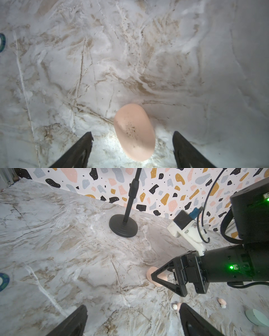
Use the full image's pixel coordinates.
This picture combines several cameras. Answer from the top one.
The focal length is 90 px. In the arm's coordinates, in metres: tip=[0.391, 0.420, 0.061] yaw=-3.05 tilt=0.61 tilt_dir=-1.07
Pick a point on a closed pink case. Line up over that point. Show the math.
Closed pink case: at (133, 132)
Where the gripper would land: (134, 132)
Offset right in the picture ≈ 0.000 m
Offset up in the picture ≈ 0.000 m
Picture right, in the arm's axes = (cos(yaw), sin(yaw)) = (cos(-3.05), sin(-3.05)) = (-0.996, -0.091)
Picture up, in the arm's axes = (-sin(yaw), cos(yaw)) = (0.091, -0.996)
Move = offset right · picture right + offset up · picture up = 0.000 · (-0.996, -0.091) + 0.000 · (0.091, -0.996) = (0.000, 0.000) m
Target = tip + move = (0.391, 0.420) + (0.000, 0.000) = (0.391, 0.420) m
Distance to move = √(0.000² + 0.000²) = 0.000 m
Lined up already (within 0.02 m)? 0.000 < 0.02, so yes
